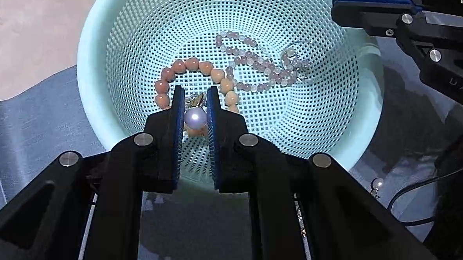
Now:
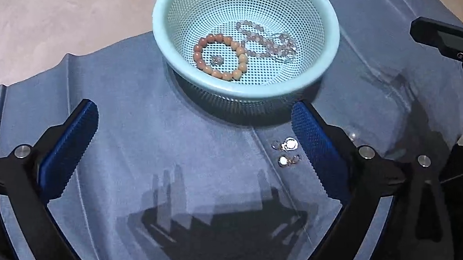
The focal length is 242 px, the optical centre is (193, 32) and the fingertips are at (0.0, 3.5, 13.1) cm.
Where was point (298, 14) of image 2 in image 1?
[304, 17]
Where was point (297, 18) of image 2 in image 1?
[303, 23]
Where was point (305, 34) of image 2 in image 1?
[317, 49]
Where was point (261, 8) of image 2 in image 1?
[250, 10]
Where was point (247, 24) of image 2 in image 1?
[233, 37]
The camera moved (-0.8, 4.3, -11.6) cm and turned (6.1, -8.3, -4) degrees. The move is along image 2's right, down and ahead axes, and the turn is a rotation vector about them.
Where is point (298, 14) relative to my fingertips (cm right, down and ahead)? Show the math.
Same point in image 1: (304, 17)
Lens distortion: small
Corrected for the turn = (304, 17) rotated by (-6.1, 8.3, 4) degrees = (350, 52)
Shift in x = 350 - 298 = 52 px
Pixels from centre = 350 - 193 = 157 px
Depth = (focal length · move right - pixels from centre · move ahead) / shift = (242 · (-0.8) - 157 · (-11.6)) / 52 = (-193.6 - (-1821.2)) / 52 = 1627.6 / 52 = 31.3 cm
Right of the camera ≈ 14.6 cm
Down from the camera ≈ -2.5 cm
From the fingertips = (right, down, depth) - fingertips = (14.6, -2.5, 31.3) - (0.0, 3.5, 13.1) = (14.6, -6.0, 18.2) cm
Would closing now pinch that exact spot? no
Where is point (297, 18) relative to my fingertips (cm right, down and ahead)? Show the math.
Same point in image 1: (303, 23)
Lens distortion: small
Corrected for the turn = (303, 23) rotated by (-6.1, 8.3, 4) degrees = (349, 59)
Shift in x = 349 - 297 = 52 px
Pixels from centre = 349 - 193 = 156 px
Depth = (focal length · move right - pixels from centre · move ahead) / shift = (242 · (-0.8) - 156 · (-11.6)) / 52 = (-193.6 - (-1809.6)) / 52 = 1616 / 52 = 31.1 cm
Right of the camera ≈ 14.4 cm
Down from the camera ≈ -2.0 cm
From the fingertips = (right, down, depth) - fingertips = (14.4, -2.0, 31.1) - (0.0, 3.5, 13.1) = (14.4, -5.5, 18.0) cm
Would closing now pinch that exact spot? no
